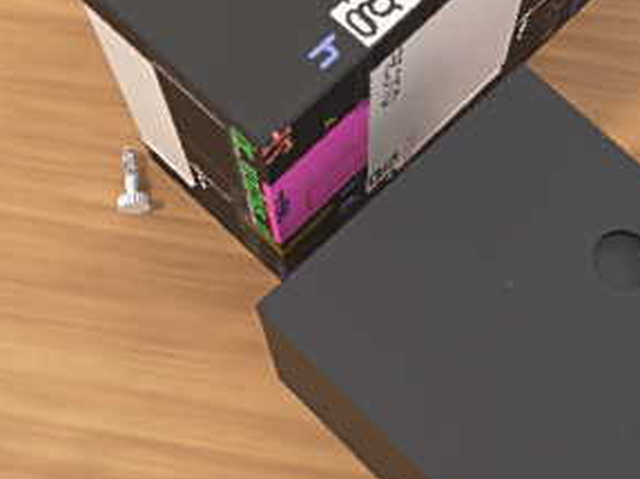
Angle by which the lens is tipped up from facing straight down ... 21 degrees
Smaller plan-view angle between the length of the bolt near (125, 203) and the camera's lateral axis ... 81 degrees
